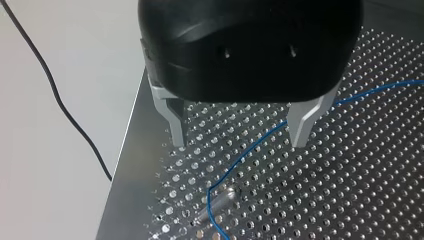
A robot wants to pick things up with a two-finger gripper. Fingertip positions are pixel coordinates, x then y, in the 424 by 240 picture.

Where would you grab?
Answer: [[211, 184], [235, 218]]

